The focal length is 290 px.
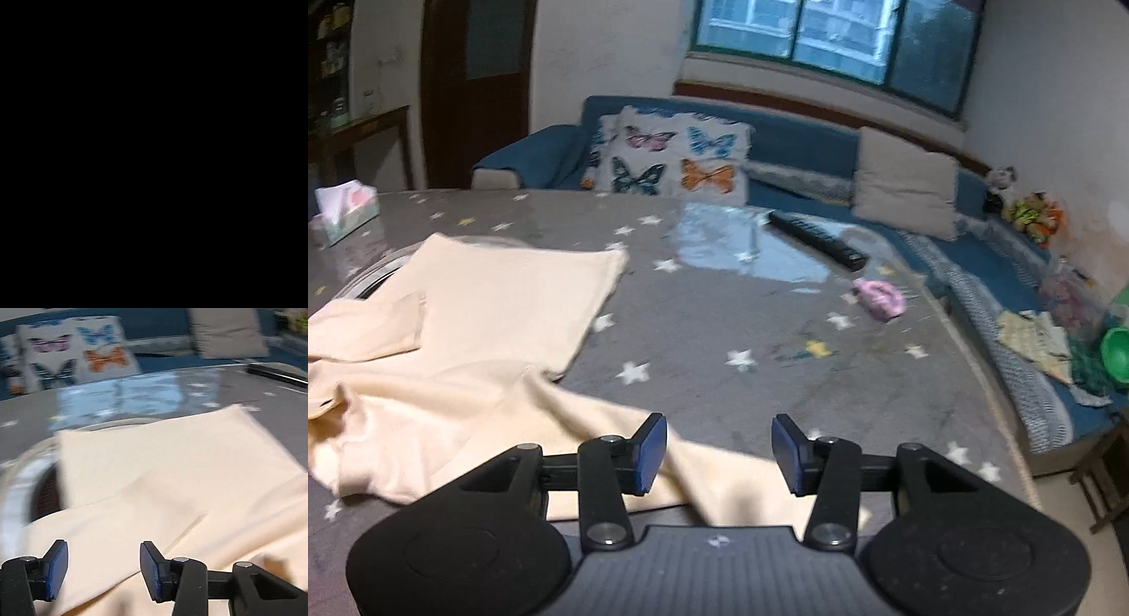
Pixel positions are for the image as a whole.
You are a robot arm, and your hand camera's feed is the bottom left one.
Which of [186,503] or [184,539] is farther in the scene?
[186,503]

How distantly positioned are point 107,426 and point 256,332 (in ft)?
6.59

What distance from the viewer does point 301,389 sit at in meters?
0.59

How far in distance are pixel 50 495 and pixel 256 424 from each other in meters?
0.31

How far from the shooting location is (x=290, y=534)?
0.25 m

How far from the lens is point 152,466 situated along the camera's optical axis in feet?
1.10

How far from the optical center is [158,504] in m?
0.29

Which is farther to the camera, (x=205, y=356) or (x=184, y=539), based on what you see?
(x=205, y=356)

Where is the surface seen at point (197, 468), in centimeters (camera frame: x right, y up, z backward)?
(5.1, -0.7, -33.6)

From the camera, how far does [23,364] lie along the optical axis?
4.371 ft

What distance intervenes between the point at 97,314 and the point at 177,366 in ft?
1.97

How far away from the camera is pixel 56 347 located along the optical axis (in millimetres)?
1367

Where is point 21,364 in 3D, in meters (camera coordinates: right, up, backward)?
(-0.688, 0.537, -1.363)

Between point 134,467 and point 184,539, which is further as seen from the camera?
point 134,467

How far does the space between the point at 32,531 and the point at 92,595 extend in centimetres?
9.2

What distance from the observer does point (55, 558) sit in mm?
108

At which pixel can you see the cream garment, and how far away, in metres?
[180,499], 0.293 metres

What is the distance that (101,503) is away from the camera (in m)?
0.28
